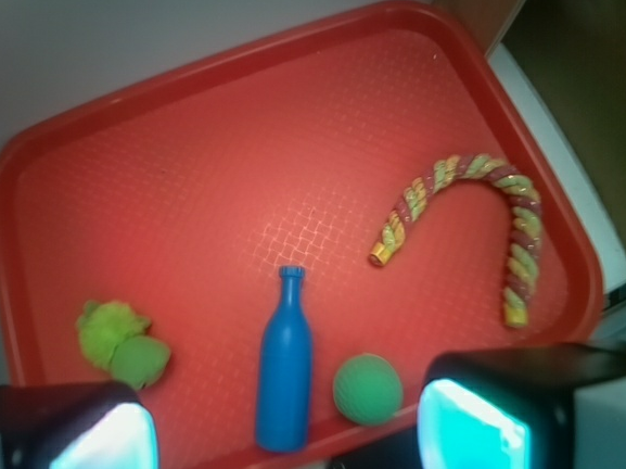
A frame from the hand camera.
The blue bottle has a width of thirty-one millimetres.
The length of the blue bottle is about one hundred ten millimetres.
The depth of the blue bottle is two hundred eighteen millimetres.
